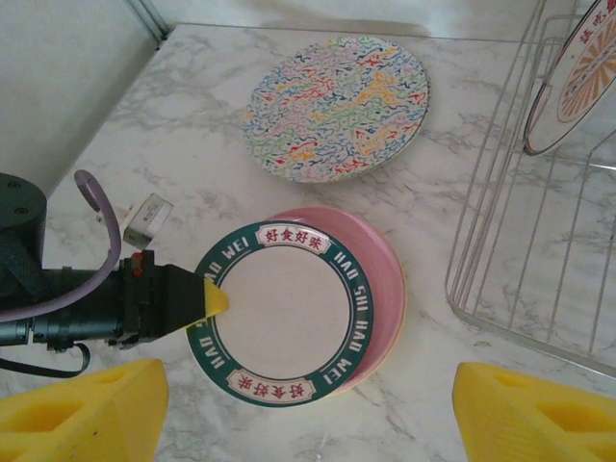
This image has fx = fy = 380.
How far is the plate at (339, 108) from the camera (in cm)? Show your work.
True span ≈ 25.0 cm
Edge pixels: (250, 148), (425, 70)
Span in pixels = √((425 - 250)² + (148 - 70)²) = 192 px
Distance from the camera = focal length · true span / span in pixels = 380 · 25.0 / 192 = 49.5 cm
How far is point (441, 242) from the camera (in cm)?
40.5
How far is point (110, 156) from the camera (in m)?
0.637
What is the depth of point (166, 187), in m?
0.564
